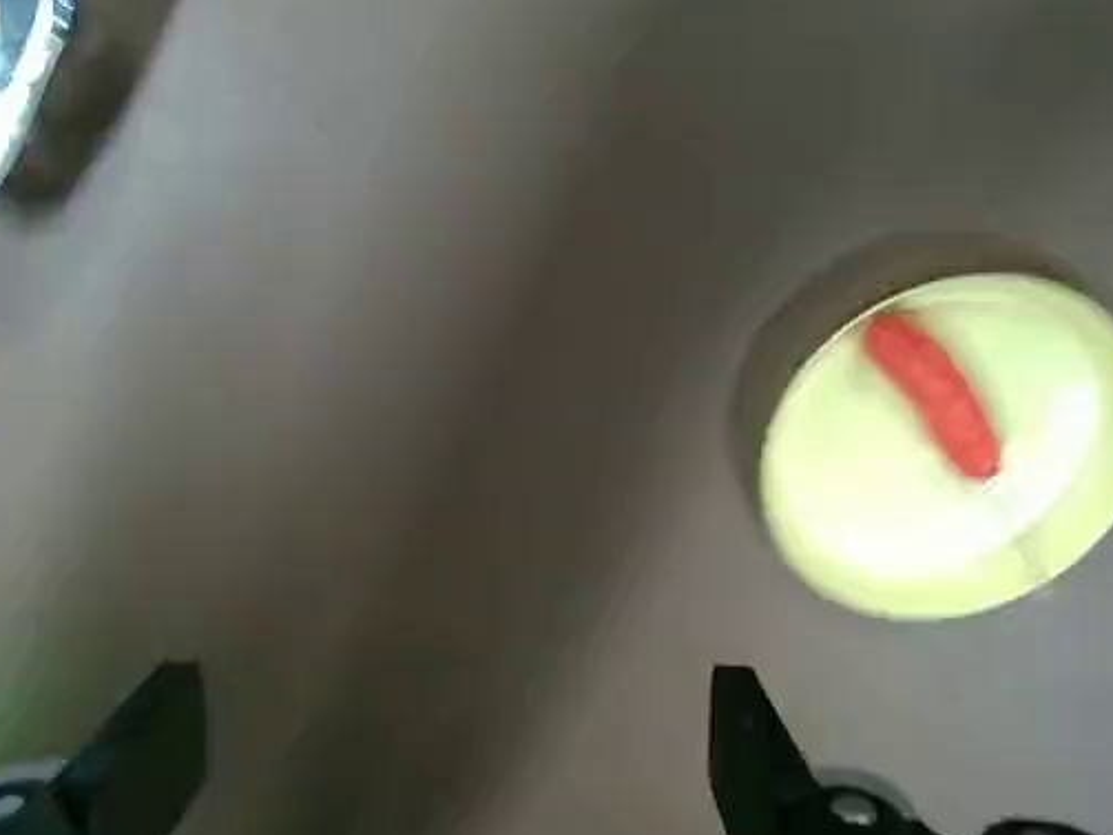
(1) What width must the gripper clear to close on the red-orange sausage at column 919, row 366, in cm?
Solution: 2.8 cm wide.
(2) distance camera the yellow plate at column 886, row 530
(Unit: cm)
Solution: Depth: 45.2 cm.
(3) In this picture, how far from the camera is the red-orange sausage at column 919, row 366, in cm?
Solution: 39.6 cm or so.
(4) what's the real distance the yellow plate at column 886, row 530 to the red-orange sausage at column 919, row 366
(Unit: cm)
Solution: I get 10.2 cm.
